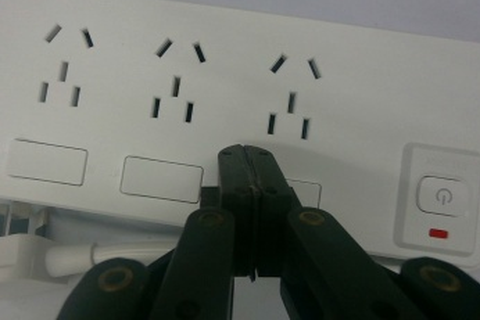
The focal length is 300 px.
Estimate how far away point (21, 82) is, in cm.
11.6
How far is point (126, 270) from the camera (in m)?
0.059
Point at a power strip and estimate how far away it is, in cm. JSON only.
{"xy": [103, 86], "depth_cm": 11.6}
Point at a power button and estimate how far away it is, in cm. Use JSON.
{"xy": [444, 193], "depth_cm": 10.8}
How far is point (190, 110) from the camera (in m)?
0.115
